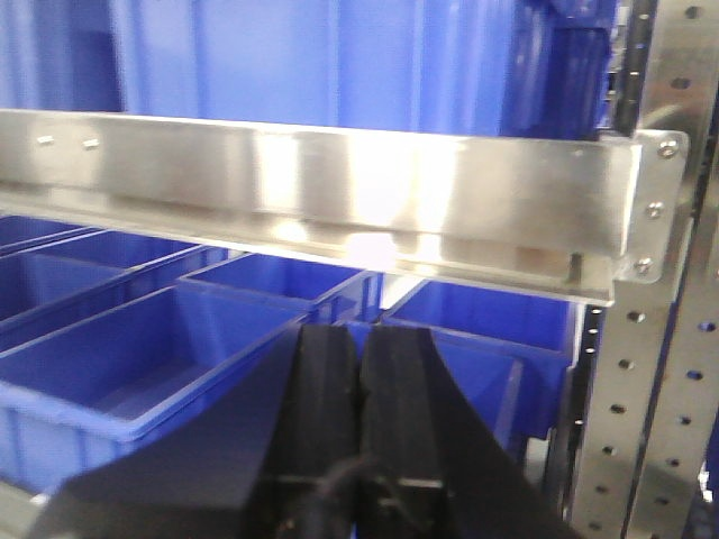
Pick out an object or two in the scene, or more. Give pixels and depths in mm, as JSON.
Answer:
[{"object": "steel ledge", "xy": [338, 181], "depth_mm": 414}]

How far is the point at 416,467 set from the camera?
73 millimetres

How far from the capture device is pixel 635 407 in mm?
520

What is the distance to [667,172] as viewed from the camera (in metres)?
0.434

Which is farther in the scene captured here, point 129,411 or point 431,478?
point 129,411

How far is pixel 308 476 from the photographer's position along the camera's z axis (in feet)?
0.245

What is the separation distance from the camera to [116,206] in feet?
1.692

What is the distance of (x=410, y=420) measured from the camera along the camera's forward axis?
85mm

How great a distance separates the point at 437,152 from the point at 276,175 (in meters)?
0.129

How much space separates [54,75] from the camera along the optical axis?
582 mm

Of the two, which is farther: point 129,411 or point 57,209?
point 129,411

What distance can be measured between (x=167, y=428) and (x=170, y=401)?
0.118ft

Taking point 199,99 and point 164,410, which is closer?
point 199,99

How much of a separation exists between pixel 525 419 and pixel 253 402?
946 mm

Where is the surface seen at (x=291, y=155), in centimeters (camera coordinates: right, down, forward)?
(-4.2, -6.8, 42.3)

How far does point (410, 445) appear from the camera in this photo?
3.09 inches

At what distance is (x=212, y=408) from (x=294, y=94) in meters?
0.378

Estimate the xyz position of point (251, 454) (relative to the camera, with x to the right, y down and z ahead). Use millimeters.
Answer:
(-11, 25, 67)
